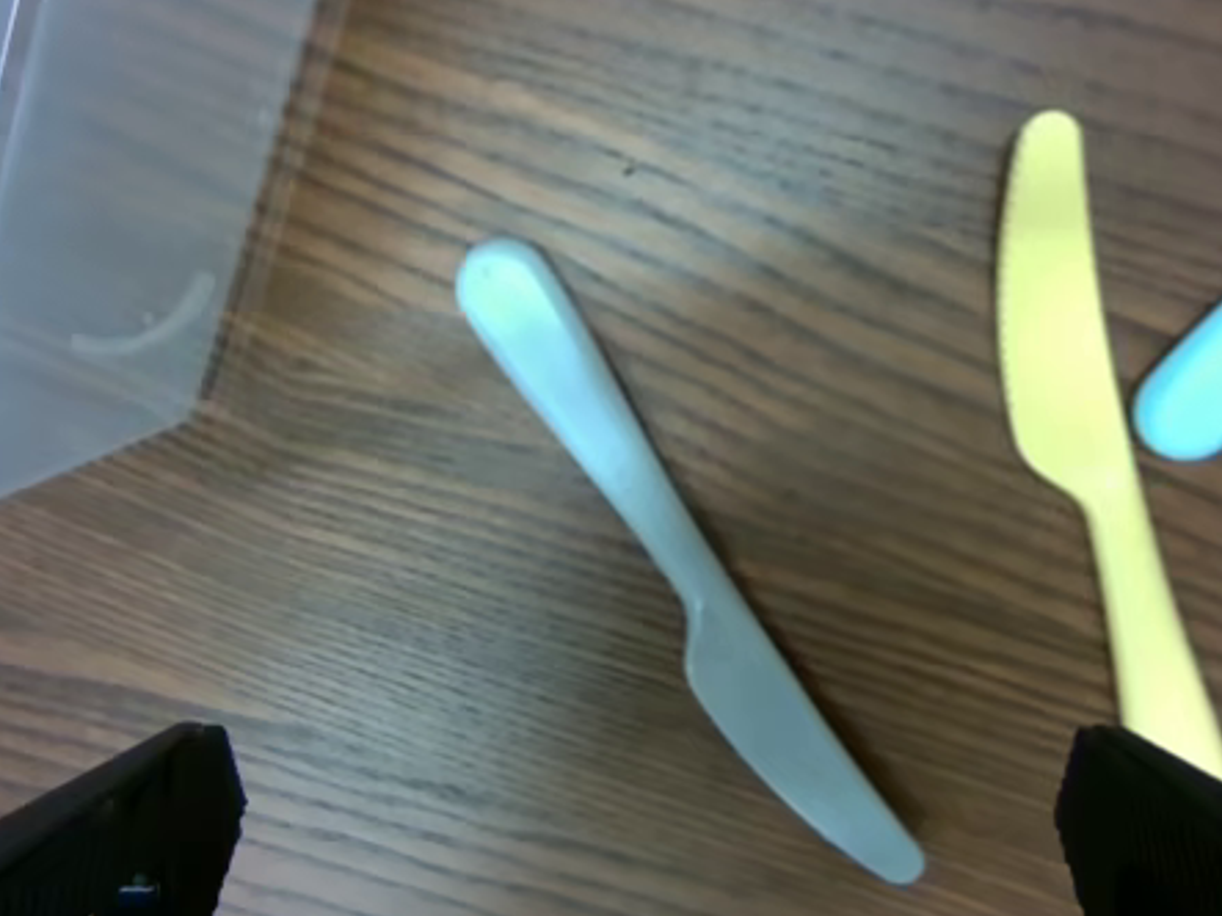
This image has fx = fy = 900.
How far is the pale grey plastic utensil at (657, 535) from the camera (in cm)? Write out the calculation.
Actual size ≈ 16.9 cm
Opposite edges: (476, 249), (869, 869)
Size in pixels = √((869 − 476)² + (869 − 249)²) = 734 px
Distance from the camera = focal length × actual size / size in pixels = 900 × 16.9 / 734 = 20.7 cm
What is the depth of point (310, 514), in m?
0.216
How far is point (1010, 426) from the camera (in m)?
0.194
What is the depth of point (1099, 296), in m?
0.187
